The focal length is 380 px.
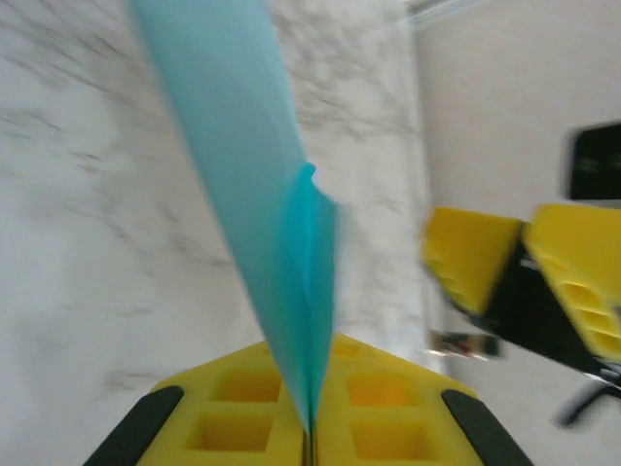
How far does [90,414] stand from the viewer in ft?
0.65

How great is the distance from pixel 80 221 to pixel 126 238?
27 mm

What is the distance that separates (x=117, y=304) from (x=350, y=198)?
0.29 meters

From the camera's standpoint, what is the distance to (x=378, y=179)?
503 millimetres

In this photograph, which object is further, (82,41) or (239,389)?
(82,41)

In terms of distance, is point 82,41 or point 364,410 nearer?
point 364,410

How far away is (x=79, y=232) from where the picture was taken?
0.20 m

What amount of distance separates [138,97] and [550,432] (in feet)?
2.46

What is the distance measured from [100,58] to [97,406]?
0.19 m

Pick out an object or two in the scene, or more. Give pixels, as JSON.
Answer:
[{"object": "paper", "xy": [254, 194]}]

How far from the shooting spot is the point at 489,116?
2.086ft

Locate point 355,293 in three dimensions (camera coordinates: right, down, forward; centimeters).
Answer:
(5.2, 6.9, 43.6)

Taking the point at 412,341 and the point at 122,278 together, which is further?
the point at 412,341

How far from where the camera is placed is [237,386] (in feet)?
0.23

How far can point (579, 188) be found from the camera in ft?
0.68

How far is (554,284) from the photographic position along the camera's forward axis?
0.13 m

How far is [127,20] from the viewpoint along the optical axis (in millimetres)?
232

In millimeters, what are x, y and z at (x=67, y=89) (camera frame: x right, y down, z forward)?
(-130, -77, 201)
